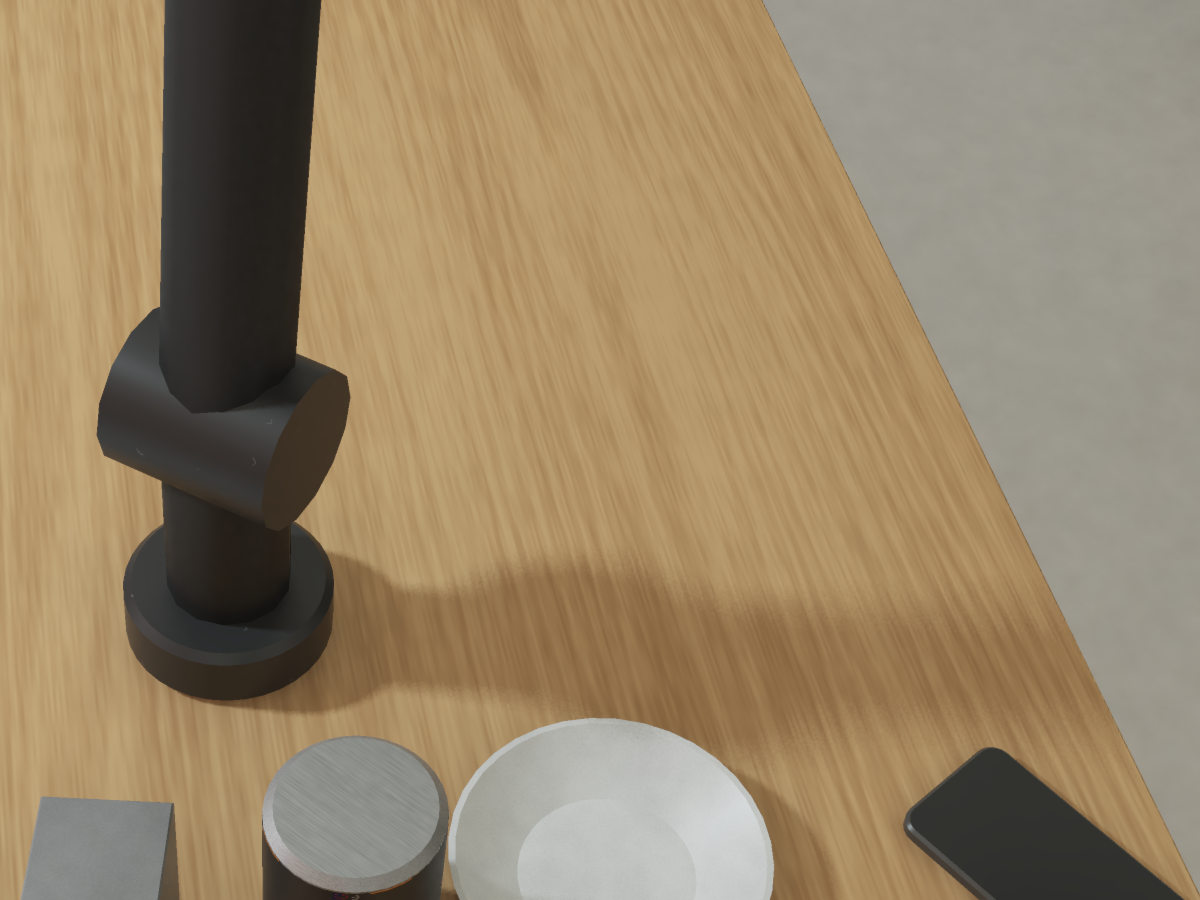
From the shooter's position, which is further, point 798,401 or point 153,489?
point 798,401

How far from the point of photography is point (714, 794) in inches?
38.28

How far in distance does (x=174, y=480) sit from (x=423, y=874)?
0.208 metres

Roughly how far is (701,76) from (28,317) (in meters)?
0.474

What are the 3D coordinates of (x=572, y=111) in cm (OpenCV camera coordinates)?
(-1.8, -21.5, 134.1)

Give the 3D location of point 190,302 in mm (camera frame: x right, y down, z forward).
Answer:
(-165, -60, 851)

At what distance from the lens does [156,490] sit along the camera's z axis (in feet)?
3.555

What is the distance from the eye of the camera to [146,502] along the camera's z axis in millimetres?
1077

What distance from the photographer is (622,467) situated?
3.714 ft

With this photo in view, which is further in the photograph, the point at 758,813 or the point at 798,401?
the point at 798,401

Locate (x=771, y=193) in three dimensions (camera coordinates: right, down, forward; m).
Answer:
(0.106, -0.159, 1.307)

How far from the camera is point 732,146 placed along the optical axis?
133.5 centimetres

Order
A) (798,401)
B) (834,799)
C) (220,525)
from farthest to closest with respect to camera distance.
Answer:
(798,401) → (834,799) → (220,525)

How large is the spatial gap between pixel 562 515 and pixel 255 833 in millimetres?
247

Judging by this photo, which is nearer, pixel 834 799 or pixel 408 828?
pixel 408 828

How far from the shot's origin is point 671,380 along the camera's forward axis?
3.879 feet

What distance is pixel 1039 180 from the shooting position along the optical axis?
2.877 m

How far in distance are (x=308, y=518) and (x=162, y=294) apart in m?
0.238

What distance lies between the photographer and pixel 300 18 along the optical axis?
773mm

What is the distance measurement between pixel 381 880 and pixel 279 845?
4.3 cm

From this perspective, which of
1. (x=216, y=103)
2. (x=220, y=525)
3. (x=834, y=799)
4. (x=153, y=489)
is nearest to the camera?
(x=216, y=103)

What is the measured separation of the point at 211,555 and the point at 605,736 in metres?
0.201

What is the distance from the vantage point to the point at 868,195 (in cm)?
281.3
